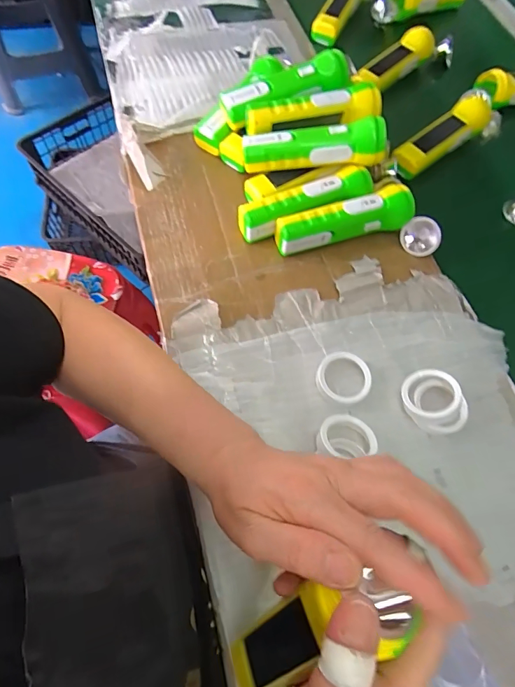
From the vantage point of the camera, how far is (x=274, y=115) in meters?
0.441

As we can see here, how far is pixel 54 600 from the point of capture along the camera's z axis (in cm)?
16.8

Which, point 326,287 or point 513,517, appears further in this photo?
point 326,287

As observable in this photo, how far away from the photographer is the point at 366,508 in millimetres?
205

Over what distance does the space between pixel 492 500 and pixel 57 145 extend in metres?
1.363

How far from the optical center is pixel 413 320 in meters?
0.425

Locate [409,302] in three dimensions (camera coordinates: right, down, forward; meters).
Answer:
(0.167, -0.045, 0.431)

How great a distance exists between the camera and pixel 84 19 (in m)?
1.434

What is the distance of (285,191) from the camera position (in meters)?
0.445

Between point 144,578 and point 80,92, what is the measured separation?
1.757 meters

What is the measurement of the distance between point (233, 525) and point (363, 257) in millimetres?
337

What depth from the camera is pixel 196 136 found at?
0.501 metres

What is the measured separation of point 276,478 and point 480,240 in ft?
2.293

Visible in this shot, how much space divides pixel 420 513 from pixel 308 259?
319 millimetres

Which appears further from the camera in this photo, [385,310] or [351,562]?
[385,310]

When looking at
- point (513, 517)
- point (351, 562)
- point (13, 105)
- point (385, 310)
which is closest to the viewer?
point (351, 562)

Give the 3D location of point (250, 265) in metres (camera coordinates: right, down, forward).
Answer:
(-0.008, -0.090, 0.453)

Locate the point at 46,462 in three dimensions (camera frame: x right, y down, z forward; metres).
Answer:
(-0.113, 0.064, 0.212)

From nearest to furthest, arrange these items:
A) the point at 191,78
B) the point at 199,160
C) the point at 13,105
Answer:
1. the point at 199,160
2. the point at 191,78
3. the point at 13,105

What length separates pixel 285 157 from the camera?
1.448 ft

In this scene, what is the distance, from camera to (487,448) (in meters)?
0.368

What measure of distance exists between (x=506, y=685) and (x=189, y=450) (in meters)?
0.296
